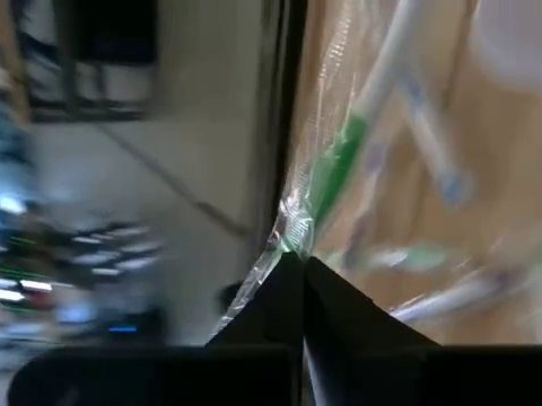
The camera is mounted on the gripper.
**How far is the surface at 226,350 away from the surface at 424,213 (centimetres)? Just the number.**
27.0

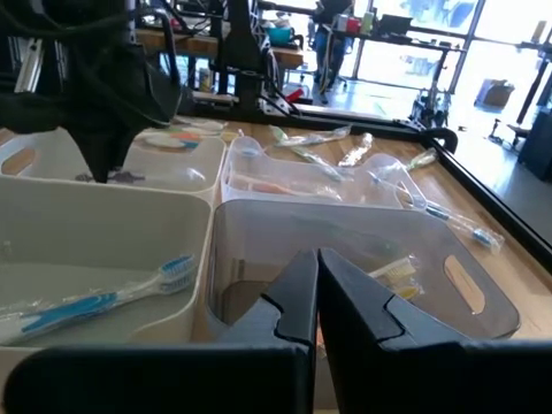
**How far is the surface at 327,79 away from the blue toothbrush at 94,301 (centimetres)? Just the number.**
385.5

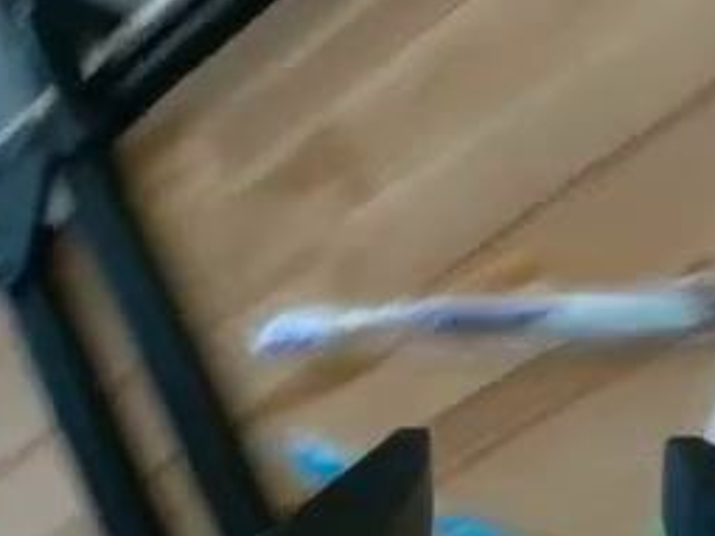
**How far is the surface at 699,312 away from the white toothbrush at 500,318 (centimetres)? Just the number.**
7.3

